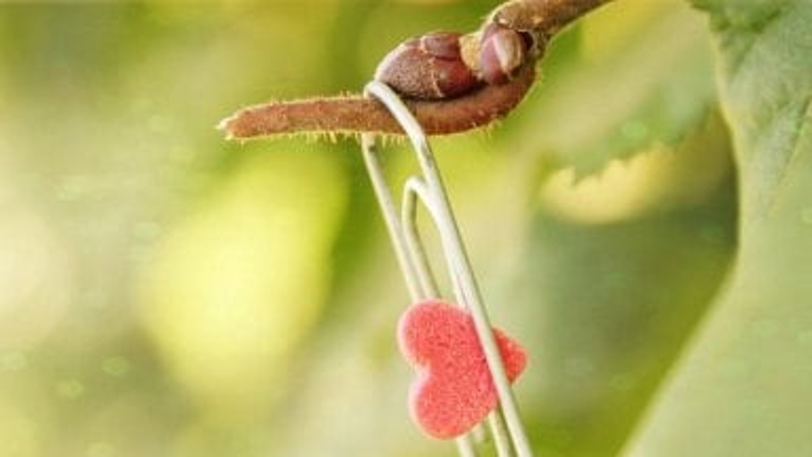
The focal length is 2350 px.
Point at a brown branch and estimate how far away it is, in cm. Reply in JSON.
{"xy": [377, 113], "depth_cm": 16.0}
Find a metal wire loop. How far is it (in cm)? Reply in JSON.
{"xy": [464, 297], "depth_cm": 16.8}
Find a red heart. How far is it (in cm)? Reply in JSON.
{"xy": [451, 369], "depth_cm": 16.6}
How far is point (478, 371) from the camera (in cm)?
16.6
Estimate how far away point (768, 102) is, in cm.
16.7
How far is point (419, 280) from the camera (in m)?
0.178
